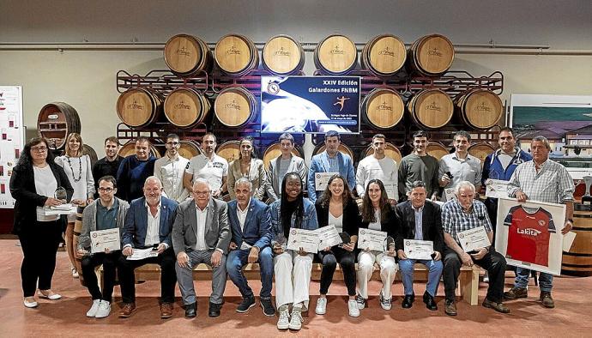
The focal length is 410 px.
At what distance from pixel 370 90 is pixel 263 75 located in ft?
5.26

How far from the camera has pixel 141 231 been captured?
372 cm

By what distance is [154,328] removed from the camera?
11.1 feet

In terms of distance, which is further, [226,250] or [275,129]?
[275,129]

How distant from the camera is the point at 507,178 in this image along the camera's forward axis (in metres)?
4.53

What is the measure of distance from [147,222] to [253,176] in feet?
4.54

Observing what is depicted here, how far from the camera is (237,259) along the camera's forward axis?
3.67m

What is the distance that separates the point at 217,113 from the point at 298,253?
2.68 metres

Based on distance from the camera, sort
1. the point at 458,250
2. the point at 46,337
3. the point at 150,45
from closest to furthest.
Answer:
the point at 46,337 → the point at 458,250 → the point at 150,45

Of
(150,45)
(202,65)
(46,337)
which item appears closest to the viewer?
(46,337)

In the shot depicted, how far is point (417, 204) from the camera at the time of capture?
3.88 meters

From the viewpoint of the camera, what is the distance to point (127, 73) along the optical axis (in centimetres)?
631

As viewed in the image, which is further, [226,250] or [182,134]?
[182,134]

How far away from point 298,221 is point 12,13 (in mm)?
6595

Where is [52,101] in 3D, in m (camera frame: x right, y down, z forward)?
(-4.16, -1.15, 7.01)

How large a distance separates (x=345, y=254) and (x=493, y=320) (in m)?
1.41

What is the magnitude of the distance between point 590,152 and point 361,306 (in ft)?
17.4

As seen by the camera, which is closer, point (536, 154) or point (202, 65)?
point (536, 154)

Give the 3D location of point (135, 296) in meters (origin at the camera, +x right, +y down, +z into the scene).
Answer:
(-1.63, 1.30, 4.17)

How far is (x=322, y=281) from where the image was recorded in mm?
3744

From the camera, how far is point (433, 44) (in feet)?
18.5

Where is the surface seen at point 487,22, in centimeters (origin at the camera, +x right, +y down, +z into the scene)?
(316, -241, 675)

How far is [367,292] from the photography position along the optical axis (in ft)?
13.2
